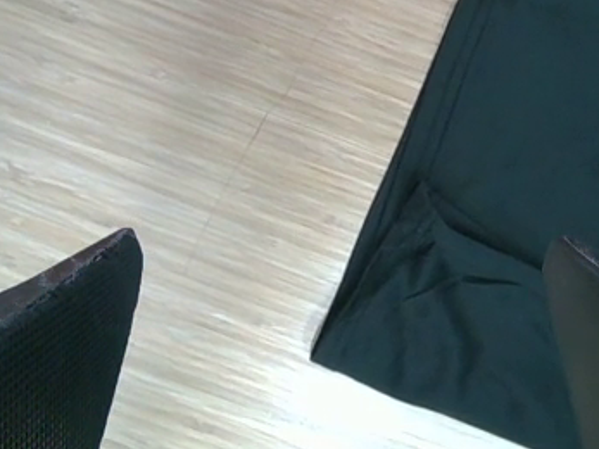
**Give the depth of the spot at pixel (159,304) relative to the camera. (Unit: centimetres) Digits only.**
39.8

**Please report the distance between the lens and the spot at pixel (240,216). (Unit: centimetres) Digits only.**
38.9

**Distance of the spot at pixel (323,263) relative to the spot at pixel (408,415) in centimetres? Digits only.**
10.0

**Please tell me the depth of the spot at pixel (534,318) as seen from the camera. (Unit: centimetres) Digits only.**
38.0

